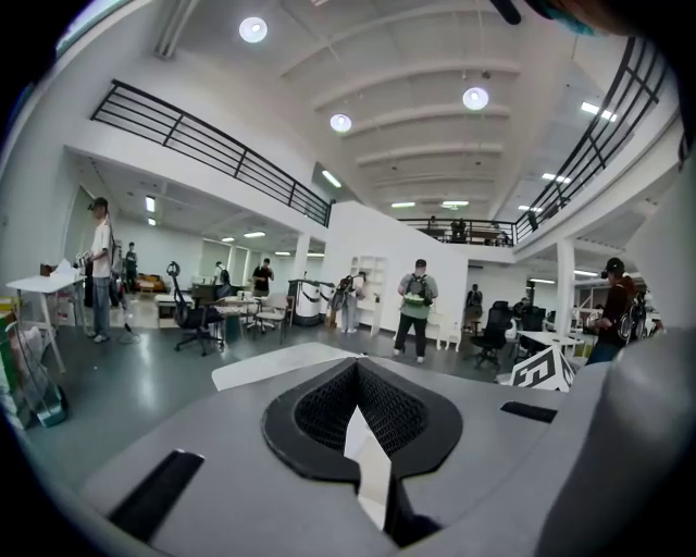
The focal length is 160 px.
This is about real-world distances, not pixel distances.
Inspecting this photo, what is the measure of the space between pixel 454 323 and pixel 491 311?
795mm

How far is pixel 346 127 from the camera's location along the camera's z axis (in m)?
3.14

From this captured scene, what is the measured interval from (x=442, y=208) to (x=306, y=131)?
6666 millimetres

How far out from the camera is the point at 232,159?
228.3 centimetres

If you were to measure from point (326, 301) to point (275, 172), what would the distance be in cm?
338.5

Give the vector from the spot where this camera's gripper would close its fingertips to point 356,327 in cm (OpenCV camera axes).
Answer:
(8.4, 117.9, 386.6)

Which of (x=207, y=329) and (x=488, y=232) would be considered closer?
(x=207, y=329)

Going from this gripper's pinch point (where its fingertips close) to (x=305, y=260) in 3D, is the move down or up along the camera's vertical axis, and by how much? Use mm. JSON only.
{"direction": "up", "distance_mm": 521}

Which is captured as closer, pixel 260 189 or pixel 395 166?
pixel 260 189

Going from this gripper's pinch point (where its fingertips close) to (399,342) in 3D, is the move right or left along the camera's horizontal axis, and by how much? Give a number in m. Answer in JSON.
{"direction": "right", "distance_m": 0.801}

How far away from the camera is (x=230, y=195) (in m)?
2.43

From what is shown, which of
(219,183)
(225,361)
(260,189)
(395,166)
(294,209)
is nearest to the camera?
(225,361)

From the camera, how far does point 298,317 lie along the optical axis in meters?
3.41

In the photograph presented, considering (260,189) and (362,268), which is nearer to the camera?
(260,189)

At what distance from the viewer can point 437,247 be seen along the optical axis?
3515 millimetres

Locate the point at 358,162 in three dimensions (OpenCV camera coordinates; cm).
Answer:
(22.7, -447.4, 559.6)

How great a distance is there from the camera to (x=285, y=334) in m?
2.76

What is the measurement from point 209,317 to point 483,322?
21.369 ft

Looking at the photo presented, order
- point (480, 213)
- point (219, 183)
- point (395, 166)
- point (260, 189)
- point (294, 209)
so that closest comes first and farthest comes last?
point (219, 183)
point (260, 189)
point (294, 209)
point (395, 166)
point (480, 213)

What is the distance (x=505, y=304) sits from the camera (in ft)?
7.42

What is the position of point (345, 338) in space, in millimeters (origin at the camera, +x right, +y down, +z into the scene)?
(-140, 1194, 3126)

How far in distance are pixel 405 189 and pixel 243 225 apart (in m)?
6.54

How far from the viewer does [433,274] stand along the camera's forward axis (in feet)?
11.53

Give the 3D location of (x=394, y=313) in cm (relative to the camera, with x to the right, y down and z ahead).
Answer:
(100.2, 85.5, 383.7)

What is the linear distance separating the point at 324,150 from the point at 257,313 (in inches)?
197.26

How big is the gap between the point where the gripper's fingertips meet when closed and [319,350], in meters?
0.83

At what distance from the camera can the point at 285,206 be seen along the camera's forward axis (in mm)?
3557
